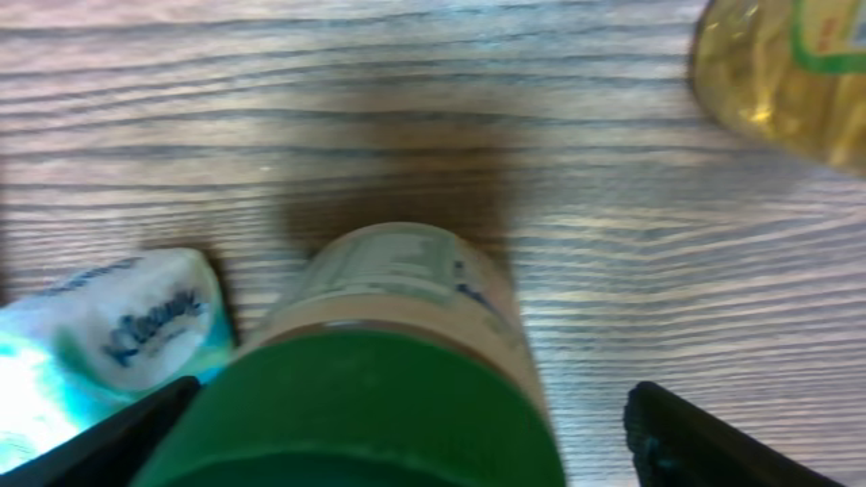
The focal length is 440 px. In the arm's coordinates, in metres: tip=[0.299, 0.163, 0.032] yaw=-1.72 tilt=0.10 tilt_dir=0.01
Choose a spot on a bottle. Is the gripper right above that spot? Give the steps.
Bottle: pixel (780, 48)
Spot straight below the gripper: (431, 313)
Error right in the image ≈ 0.065 m
Error up in the image ≈ 0.071 m
Image right, in the arm's axes = (cos(yaw), sin(yaw)) = (cos(-1.72), sin(-1.72)) = (-0.149, -0.989)
Image up, in the arm's axes = (-sin(yaw), cos(yaw)) = (0.989, -0.149)
Move = error right × image right + error up × image up = 0.065 × (-0.149, -0.989) + 0.071 × (0.989, -0.149) = (0.061, -0.075) m
Target = tip + move = (0.299, 0.163) + (0.061, -0.075) = (0.360, 0.088) m
Distance to move = √(0.061² + (-0.075)²) = 0.097 m
Lined up (within 0.02 m)? 0.097 ≥ 0.02, so no
